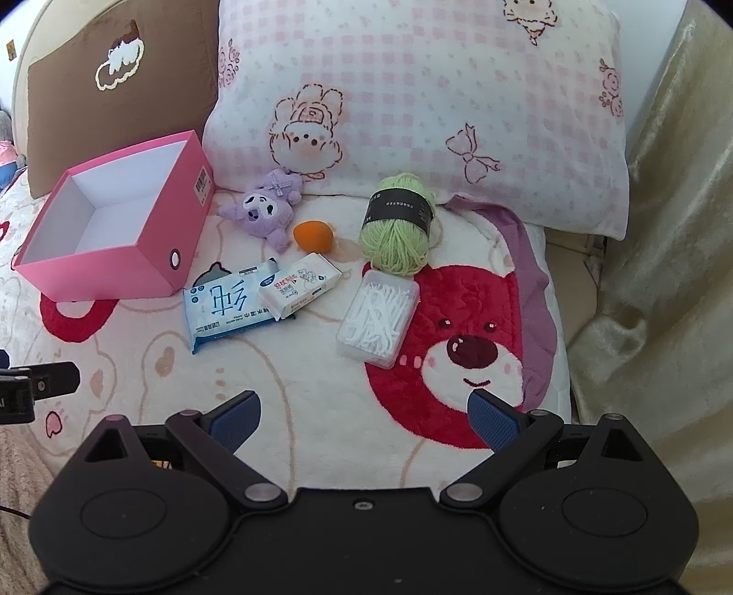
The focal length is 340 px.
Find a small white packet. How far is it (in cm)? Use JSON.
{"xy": [298, 286], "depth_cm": 33.1}
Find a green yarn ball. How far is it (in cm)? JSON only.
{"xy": [399, 229], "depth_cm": 31.5}
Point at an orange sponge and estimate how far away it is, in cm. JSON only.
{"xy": [313, 236], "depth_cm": 36.3}
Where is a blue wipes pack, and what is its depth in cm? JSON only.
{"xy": [227, 311], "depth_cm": 32.7}
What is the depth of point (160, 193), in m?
0.296
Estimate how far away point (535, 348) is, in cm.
31.1
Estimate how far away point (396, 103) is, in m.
0.345
